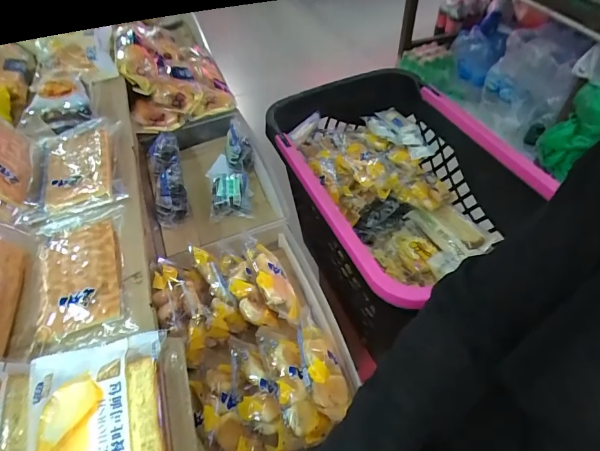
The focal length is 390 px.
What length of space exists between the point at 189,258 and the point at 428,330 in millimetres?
335

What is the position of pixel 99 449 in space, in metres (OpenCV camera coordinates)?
(-0.141, 0.157, 0.275)

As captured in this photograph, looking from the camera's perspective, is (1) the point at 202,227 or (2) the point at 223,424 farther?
(1) the point at 202,227

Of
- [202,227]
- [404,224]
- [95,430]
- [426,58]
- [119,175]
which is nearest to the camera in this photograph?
[95,430]

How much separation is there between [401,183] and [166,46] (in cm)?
58.3

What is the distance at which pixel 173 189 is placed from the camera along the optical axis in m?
0.638

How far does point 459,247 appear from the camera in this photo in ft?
2.644

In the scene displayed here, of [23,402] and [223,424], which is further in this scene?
[223,424]

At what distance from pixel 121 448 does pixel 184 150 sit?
58.4cm

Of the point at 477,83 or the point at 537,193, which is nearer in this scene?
the point at 537,193

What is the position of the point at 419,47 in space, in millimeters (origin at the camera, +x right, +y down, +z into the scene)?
(594, -887, 1950)

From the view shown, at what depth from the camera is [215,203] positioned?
0.668m

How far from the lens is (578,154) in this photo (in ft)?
4.463

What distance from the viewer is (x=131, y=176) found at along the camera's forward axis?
1.682 ft

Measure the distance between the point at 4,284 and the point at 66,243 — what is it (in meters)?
0.067

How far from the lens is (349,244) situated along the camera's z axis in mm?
595

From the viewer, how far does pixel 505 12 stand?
1876mm

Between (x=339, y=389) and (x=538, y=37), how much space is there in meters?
1.648

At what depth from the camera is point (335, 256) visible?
0.857m

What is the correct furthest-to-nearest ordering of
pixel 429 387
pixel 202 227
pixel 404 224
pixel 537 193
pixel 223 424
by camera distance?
1. pixel 404 224
2. pixel 537 193
3. pixel 202 227
4. pixel 223 424
5. pixel 429 387

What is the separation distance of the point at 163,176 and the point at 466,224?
0.613 m

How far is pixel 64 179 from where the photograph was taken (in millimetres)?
455

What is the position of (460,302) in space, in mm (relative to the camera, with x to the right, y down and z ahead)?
(138, 66, 337)
